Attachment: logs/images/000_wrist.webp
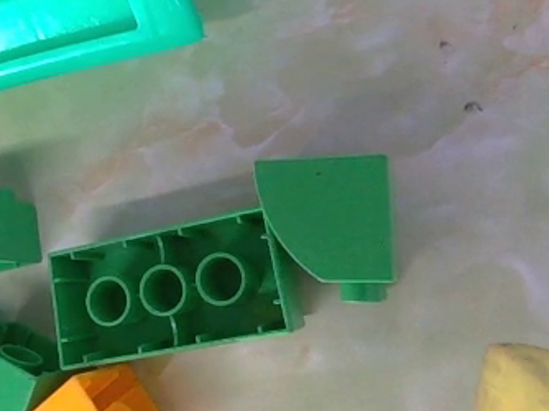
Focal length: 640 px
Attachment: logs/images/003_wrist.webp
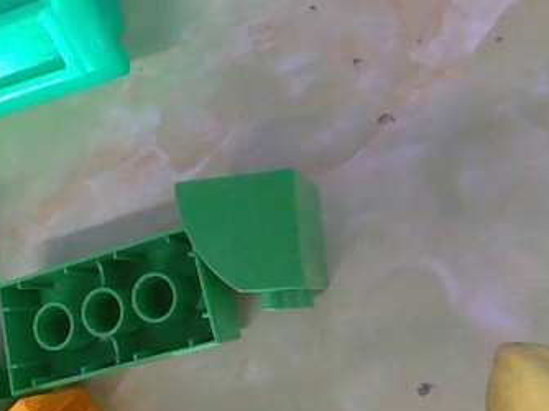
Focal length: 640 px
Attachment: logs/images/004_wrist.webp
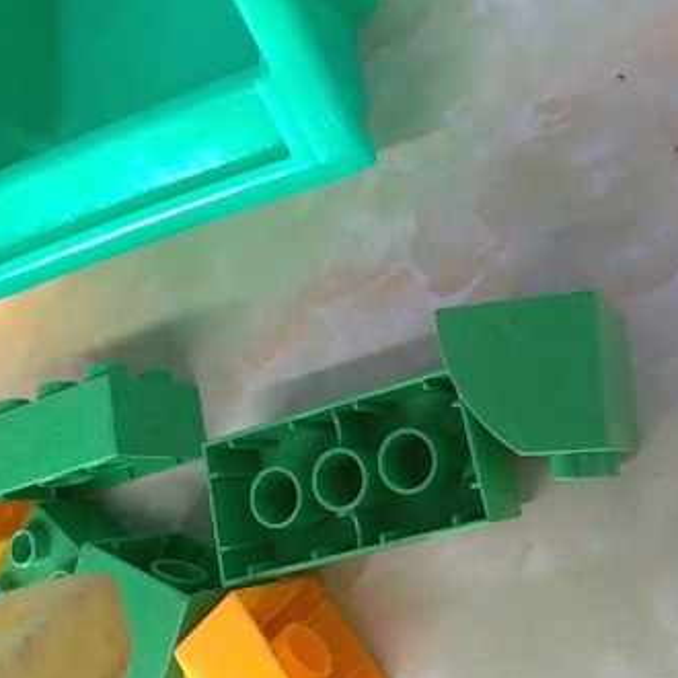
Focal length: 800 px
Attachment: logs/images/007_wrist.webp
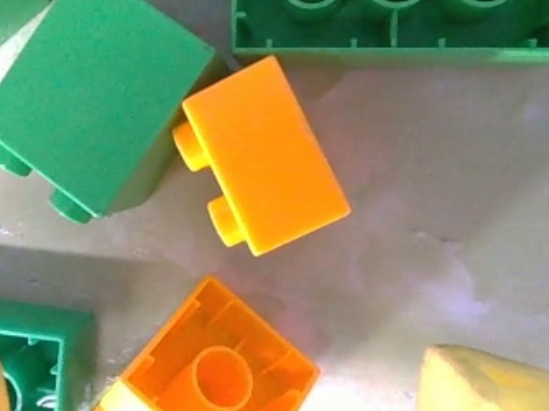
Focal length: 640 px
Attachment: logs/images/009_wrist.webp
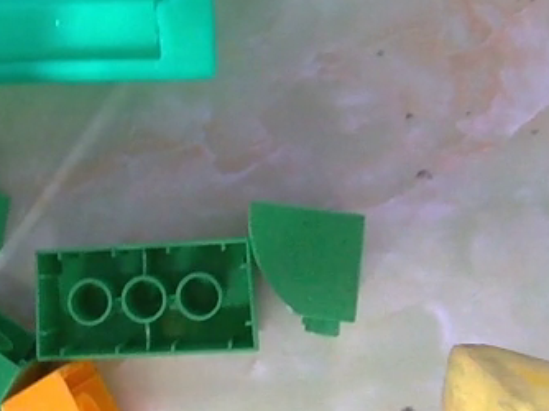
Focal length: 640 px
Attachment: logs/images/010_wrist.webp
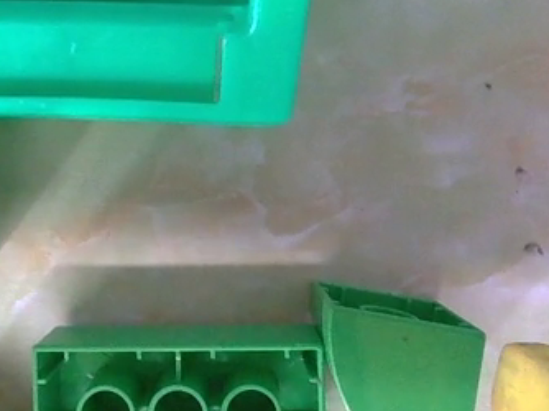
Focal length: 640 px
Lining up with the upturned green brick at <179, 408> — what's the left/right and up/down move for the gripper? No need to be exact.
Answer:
left by 0 inches / down by 2 inches
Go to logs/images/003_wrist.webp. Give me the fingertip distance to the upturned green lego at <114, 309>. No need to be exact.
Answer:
approximately 4 inches
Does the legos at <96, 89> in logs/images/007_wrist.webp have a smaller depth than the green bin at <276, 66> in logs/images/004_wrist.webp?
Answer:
yes
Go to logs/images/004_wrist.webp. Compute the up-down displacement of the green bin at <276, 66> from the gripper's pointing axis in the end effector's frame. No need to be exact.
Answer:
up by 2 inches
